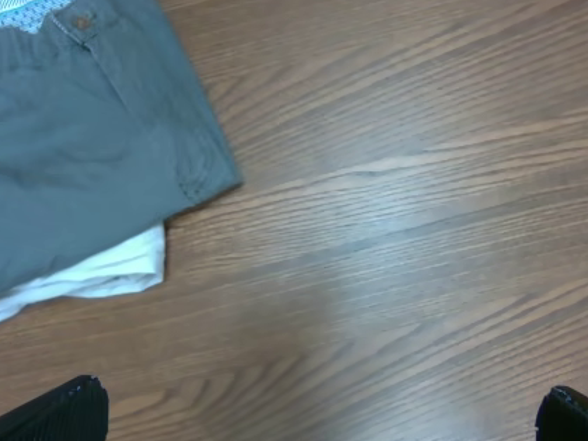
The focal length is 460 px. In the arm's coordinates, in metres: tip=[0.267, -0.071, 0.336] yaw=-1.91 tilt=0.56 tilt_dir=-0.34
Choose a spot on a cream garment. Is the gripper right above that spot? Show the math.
Cream garment: at (58, 285)
Going straight down, the gripper lands at: (323, 315)
Error right in the image ≈ -0.236 m
Error up in the image ≈ 0.025 m
Image right, in the arm's axes = (cos(yaw), sin(yaw)) = (cos(-1.91), sin(-1.91)) = (-0.333, -0.943)
Image up, in the arm's axes = (-sin(yaw), cos(yaw)) = (0.943, -0.333)
Move = error right × image right + error up × image up = -0.236 × (-0.333, -0.943) + 0.025 × (0.943, -0.333) = (0.102, 0.214) m
Goal = tip + move = (0.267, -0.071) + (0.102, 0.214) = (0.369, 0.143) m
Distance to move = √(0.102² + 0.214²) = 0.237 m
Lined up (within 0.02 m)? 0.237 ≥ 0.02, so no
